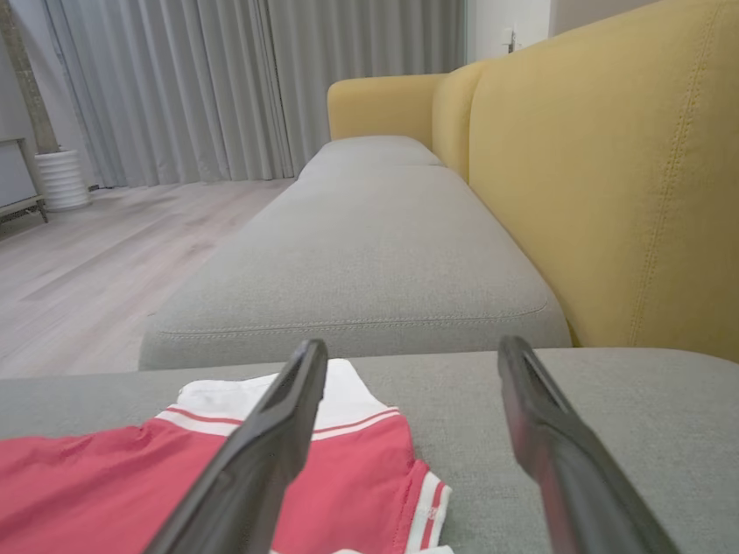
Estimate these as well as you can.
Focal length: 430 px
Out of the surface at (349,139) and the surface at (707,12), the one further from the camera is the surface at (349,139).
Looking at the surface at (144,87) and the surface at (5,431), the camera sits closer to the surface at (5,431).
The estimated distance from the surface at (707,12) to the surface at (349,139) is 2.1 metres.
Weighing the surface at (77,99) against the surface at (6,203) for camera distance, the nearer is the surface at (6,203).
